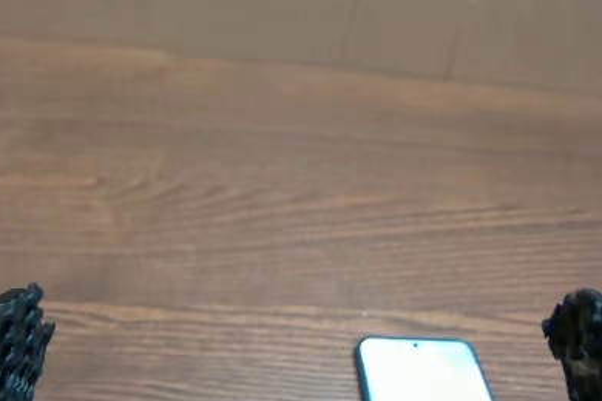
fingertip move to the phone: Right 0.084 meters / down 0.187 meters / forward 0.138 meters.
